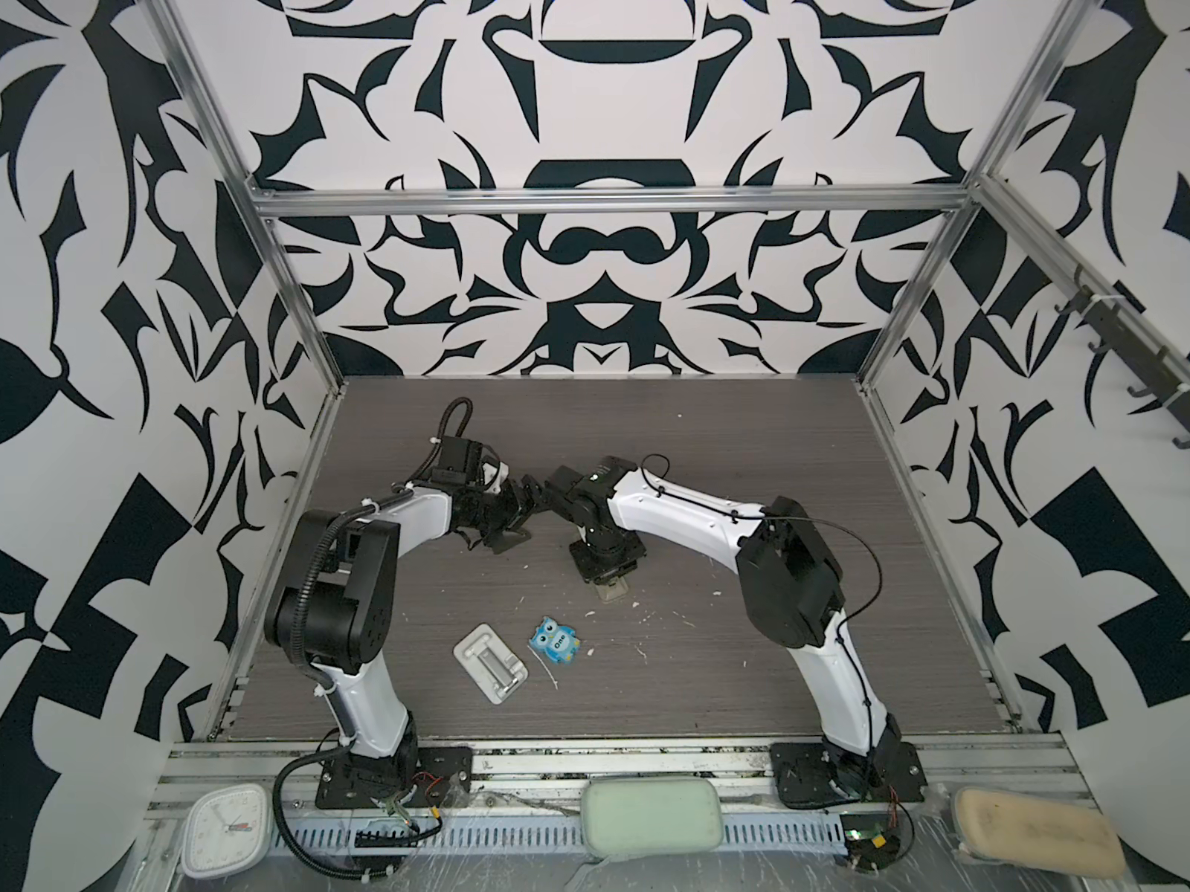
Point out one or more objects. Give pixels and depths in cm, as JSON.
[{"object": "white phone stand", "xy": [491, 663], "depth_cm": 82.9}, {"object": "green sponge pad", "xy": [619, 817], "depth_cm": 68.9}]
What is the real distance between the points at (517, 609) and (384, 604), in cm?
40.2
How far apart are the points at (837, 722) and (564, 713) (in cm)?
36.3
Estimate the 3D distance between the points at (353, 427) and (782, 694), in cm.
95.3
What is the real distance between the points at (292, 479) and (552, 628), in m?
0.62
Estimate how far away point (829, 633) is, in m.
0.57
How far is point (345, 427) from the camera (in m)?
1.20
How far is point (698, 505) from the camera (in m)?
0.60
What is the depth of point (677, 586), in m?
0.93
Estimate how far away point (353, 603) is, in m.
0.49
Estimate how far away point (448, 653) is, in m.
0.85
